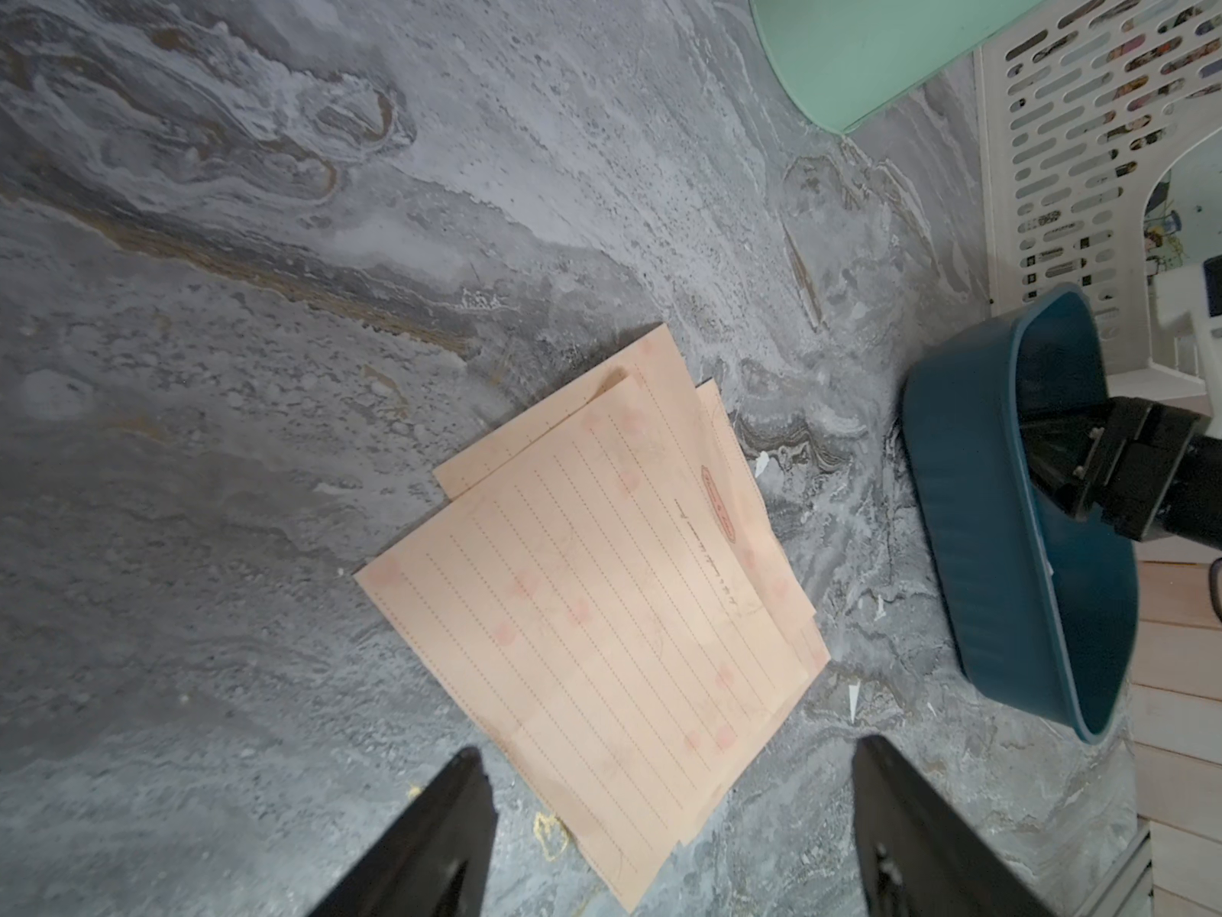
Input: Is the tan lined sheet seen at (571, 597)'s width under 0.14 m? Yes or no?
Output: yes
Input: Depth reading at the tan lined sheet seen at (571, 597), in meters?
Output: 0.175 m
